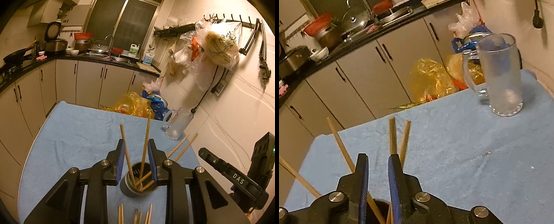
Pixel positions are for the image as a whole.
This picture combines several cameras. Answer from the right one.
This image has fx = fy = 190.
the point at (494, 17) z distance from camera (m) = 0.8
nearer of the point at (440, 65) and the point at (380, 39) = point at (440, 65)
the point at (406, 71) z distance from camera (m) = 1.4
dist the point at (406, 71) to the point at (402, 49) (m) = 0.2
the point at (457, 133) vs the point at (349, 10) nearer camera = point at (457, 133)
